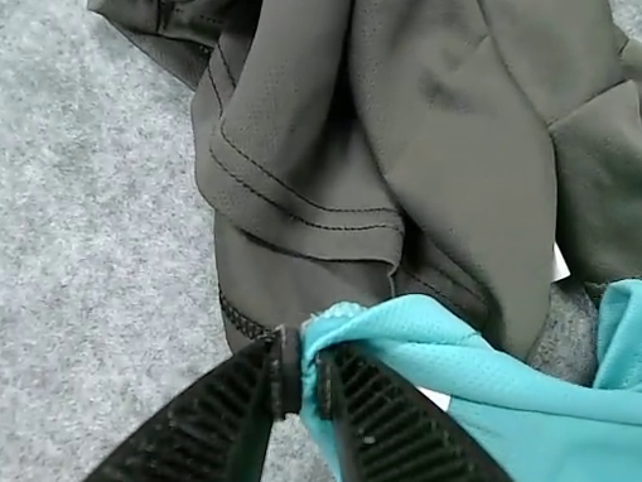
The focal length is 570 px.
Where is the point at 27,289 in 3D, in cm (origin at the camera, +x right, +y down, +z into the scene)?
(-10.0, 1.7, 19.7)

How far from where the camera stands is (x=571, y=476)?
145 millimetres

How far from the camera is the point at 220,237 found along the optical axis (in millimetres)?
170

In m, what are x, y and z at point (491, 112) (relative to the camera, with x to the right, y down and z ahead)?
(0.047, -0.035, 0.159)

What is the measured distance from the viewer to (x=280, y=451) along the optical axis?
0.595ft

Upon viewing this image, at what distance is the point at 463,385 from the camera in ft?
0.467

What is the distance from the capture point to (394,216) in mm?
174

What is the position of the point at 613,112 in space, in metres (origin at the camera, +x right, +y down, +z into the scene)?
(0.080, -0.035, 0.158)

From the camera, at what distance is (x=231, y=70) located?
18.4 cm

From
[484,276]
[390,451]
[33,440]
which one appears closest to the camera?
[390,451]

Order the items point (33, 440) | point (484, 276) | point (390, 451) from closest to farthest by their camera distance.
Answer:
1. point (390, 451)
2. point (484, 276)
3. point (33, 440)

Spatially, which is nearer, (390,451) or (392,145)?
(390,451)

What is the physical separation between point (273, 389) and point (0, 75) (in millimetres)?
169

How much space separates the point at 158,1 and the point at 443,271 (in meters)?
0.133

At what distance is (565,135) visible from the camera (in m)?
0.158

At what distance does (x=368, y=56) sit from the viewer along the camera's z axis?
166 mm

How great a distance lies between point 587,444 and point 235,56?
0.495 feet

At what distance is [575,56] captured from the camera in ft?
0.529

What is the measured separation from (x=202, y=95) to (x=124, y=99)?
0.037 m

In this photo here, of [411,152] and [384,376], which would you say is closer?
[384,376]

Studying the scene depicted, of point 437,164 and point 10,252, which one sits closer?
point 437,164

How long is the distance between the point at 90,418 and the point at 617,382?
0.162 meters

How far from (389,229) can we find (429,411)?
8.0cm
